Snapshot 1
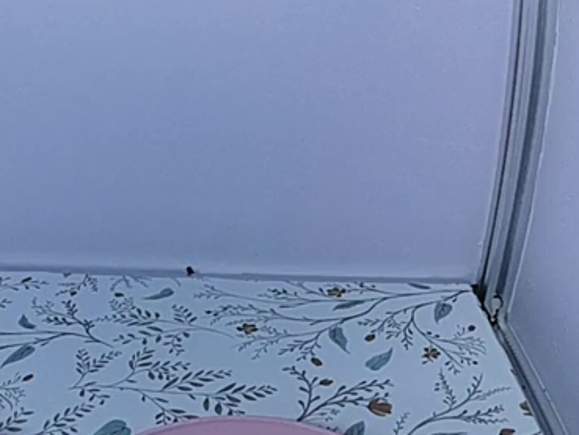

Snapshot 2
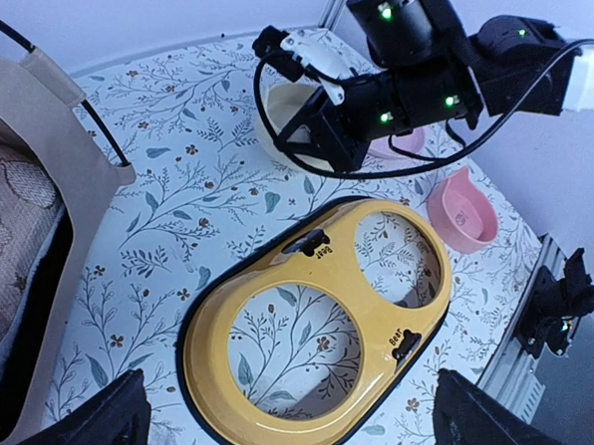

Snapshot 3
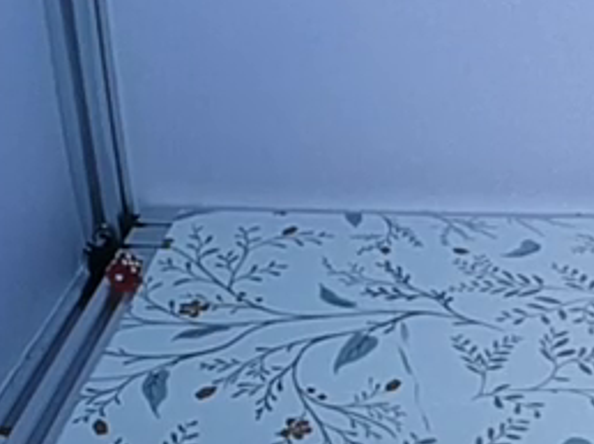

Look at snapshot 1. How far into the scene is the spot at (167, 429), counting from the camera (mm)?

about 269 millimetres

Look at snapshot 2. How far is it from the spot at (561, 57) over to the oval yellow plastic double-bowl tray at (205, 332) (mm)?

about 357 millimetres

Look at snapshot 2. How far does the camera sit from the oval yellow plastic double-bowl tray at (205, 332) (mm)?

about 283 millimetres

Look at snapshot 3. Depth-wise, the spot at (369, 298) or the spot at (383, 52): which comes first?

the spot at (369, 298)

